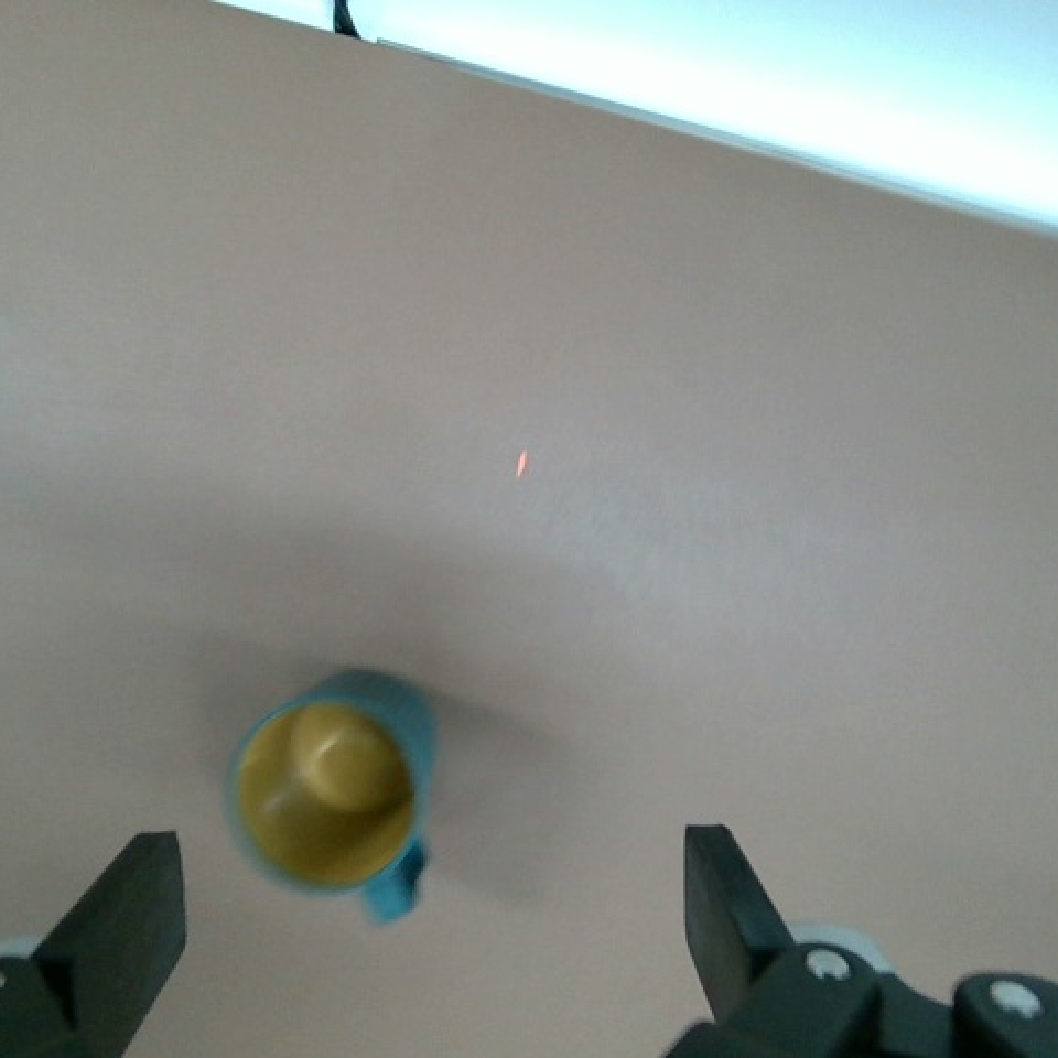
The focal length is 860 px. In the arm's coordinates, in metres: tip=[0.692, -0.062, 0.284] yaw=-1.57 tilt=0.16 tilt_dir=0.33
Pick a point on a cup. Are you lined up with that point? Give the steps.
Cup: at (333, 781)
Spot straight below the gripper: (494, 665)
Gap right in the picture ≈ -0.083 m
Gap up in the picture ≈ -0.058 m
Picture right, in the arm's axes = (cos(yaw), sin(yaw)) = (cos(-1.57), sin(-1.57)) = (0.001, -1.000)
Picture up, in the arm's axes = (-sin(yaw), cos(yaw)) = (1.000, 0.001)
Move = gap right × picture right + gap up × picture up = -0.083 × (0.001, -1.000) + (-0.058) × (1.000, 0.001) = (-0.058, 0.083) m
Goal = tip + move = (0.692, -0.062) + (-0.058, 0.083) = (0.634, 0.021) m
Length of the move = √((-0.058)² + 0.083²) = 0.101 m
Lined up (within 0.02 m)? 0.101 ≥ 0.02, so no
